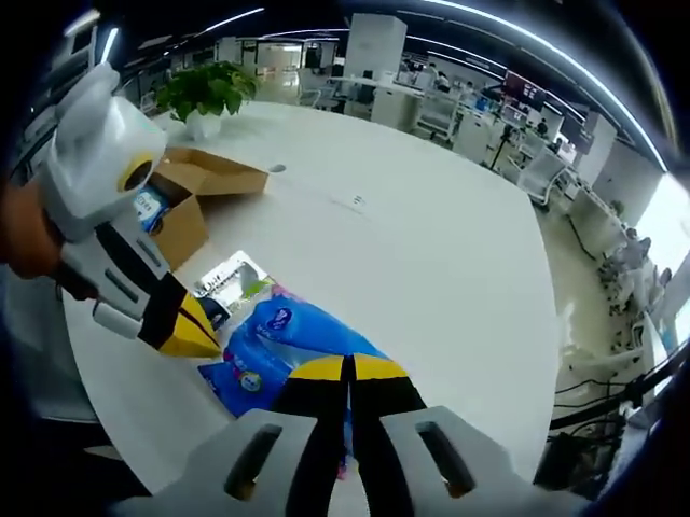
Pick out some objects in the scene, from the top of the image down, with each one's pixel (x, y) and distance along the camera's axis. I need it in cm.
white office chair: [306, 78], 276.8 cm
green potted plant: [197, 97], 47.1 cm
white office chair: [437, 112], 227.5 cm
computer monitor: [513, 116], 191.9 cm
cardboard box: [183, 176], 34.0 cm
blue package: [283, 332], 13.1 cm

